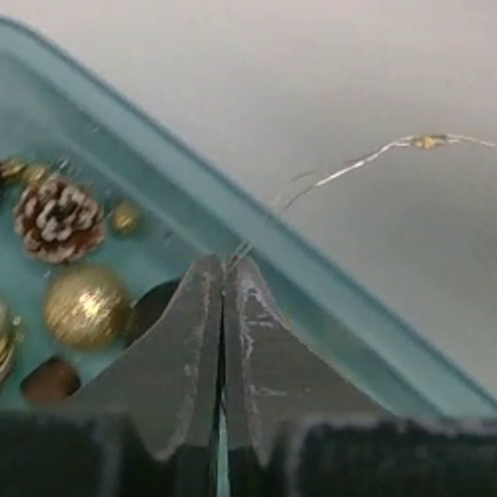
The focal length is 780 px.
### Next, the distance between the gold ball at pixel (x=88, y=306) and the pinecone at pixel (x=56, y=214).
approximately 1.8in

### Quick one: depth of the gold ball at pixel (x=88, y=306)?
approximately 13.1in

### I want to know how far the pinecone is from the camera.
approximately 13.7in

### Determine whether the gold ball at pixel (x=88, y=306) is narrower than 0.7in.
no

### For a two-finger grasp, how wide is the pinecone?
approximately 1.4in

